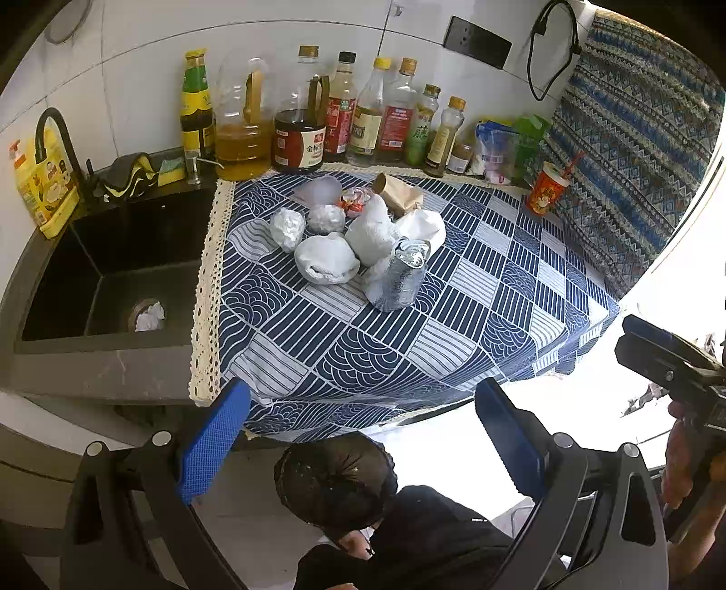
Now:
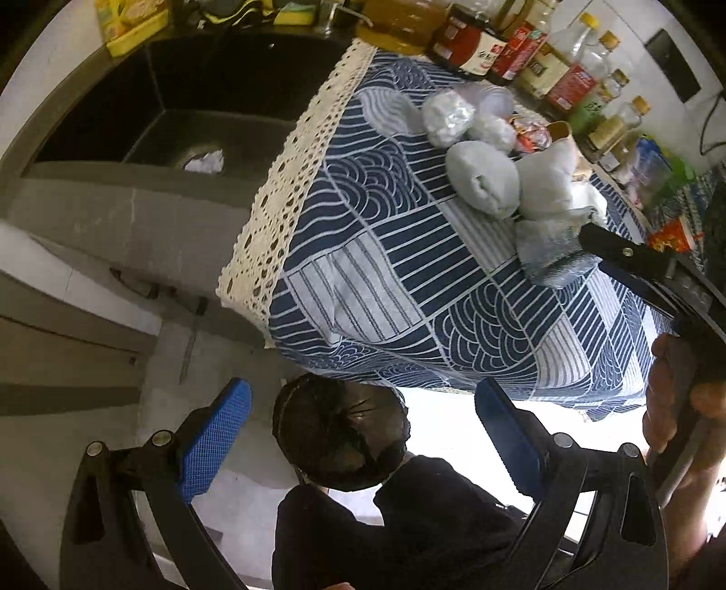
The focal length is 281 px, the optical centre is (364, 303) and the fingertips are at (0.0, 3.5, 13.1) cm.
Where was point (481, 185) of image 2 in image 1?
[315, 271]
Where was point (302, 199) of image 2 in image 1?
[217, 328]
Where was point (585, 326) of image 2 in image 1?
[458, 316]
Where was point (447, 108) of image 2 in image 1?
[282, 225]
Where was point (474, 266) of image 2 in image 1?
[336, 322]
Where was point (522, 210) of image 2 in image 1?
[364, 263]
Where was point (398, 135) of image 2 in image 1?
[261, 258]
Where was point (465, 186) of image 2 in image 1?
[308, 276]
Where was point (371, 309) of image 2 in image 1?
[275, 376]
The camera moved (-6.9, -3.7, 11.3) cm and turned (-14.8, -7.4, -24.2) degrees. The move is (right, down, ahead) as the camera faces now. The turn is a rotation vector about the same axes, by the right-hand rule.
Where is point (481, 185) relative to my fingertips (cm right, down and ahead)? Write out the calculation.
Same point in image 1: (315, 271)
Lens distortion: too large to triangulate
Depth by eye ≈ 18.6 cm
Right of the camera ≈ 8.9 cm
Down from the camera ≈ -8.9 cm
Offset = (right, down, depth) − fingertips = (8.9, -8.9, 18.6) − (0.0, 3.5, 13.1) = (8.9, -12.4, 5.5) cm
Between the fingers? no
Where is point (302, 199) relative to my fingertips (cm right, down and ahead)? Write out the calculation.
Same point in image 1: (217, 328)
Lens distortion: too large to triangulate
Depth by eye ≈ 18.1 cm
Right of the camera ≈ -4.2 cm
Down from the camera ≈ -7.1 cm
Offset = (right, down, depth) − fingertips = (-4.2, -7.1, 18.1) − (0.0, 3.5, 13.1) = (-4.2, -10.6, 5.0) cm
Between the fingers? no
